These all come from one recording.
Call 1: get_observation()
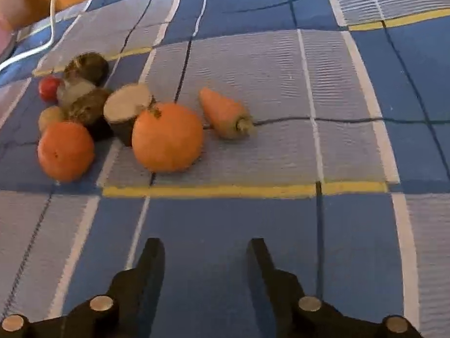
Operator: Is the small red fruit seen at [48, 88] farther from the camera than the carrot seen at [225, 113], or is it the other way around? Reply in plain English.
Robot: As for the small red fruit seen at [48, 88] and the carrot seen at [225, 113], the farther away is the small red fruit.
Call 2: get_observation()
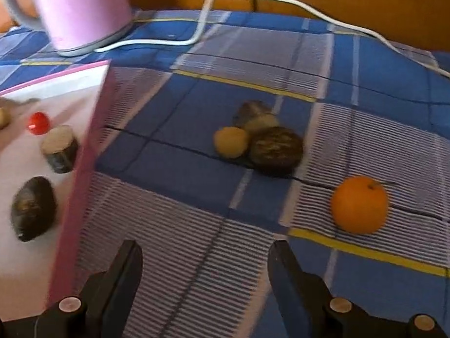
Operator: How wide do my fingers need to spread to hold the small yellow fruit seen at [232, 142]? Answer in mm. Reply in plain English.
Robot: Edge to edge, the small yellow fruit seen at [232, 142] spans 27 millimeters.
